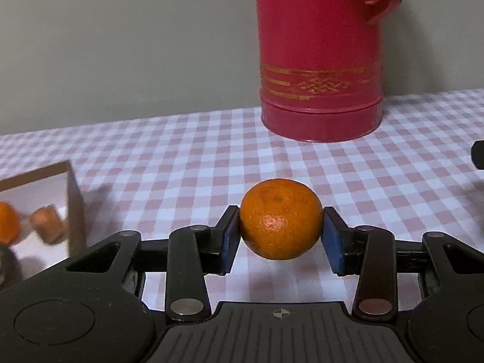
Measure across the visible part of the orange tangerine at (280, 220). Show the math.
True size ≈ 3.8 cm
Endpoints: (280, 178), (280, 260)
Size in the image = 260 - 178 = 82 px
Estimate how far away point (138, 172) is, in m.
0.304
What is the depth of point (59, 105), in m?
0.445
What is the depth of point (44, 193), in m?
0.227
